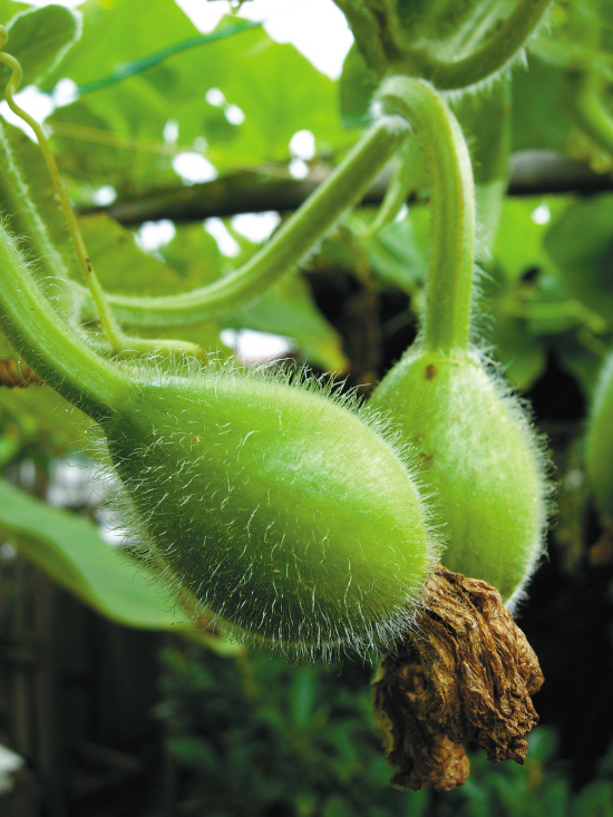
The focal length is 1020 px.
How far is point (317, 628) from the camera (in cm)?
13.5
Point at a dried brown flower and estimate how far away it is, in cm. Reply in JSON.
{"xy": [456, 686], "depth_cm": 13.9}
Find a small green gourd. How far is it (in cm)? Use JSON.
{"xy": [465, 390], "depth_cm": 15.6}
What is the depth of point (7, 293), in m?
0.129
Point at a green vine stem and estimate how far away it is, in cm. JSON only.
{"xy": [280, 243], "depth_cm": 18.7}
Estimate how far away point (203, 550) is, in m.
0.134
